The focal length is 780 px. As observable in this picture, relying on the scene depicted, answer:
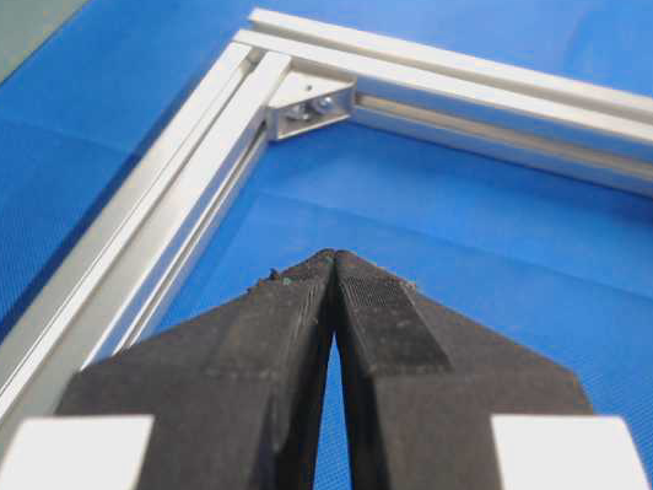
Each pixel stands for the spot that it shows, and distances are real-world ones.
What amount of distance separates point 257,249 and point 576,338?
122mm

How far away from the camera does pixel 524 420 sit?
7.1 centimetres

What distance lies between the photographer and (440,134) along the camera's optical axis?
339 millimetres

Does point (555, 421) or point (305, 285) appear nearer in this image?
point (555, 421)

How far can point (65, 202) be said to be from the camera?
0.312 m

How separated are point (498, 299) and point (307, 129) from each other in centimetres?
11.3

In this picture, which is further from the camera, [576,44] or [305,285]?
[576,44]

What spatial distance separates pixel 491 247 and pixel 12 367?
178 mm

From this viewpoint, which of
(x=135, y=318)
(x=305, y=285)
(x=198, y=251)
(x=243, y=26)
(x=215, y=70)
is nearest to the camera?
(x=305, y=285)

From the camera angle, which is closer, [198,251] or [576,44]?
[198,251]

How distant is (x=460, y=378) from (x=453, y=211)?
9.65 inches

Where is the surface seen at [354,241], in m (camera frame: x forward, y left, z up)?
(0.305, -0.011, 0.001)

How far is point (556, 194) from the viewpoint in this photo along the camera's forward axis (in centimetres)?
32.7

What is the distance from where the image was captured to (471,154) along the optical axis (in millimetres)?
342

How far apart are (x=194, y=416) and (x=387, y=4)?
0.377 m

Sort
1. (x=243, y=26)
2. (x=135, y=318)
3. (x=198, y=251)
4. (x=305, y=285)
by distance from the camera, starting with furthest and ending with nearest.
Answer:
(x=243, y=26)
(x=198, y=251)
(x=135, y=318)
(x=305, y=285)

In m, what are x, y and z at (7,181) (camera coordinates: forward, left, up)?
(0.319, 0.130, 0.026)

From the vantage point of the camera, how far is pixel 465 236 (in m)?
0.309

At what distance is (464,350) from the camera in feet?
0.287

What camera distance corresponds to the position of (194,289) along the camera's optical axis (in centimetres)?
28.6

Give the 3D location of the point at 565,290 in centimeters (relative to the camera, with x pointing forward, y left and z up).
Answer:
(29.3, -9.0, -1.7)

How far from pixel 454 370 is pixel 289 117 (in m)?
0.266

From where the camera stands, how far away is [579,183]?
1.089 ft
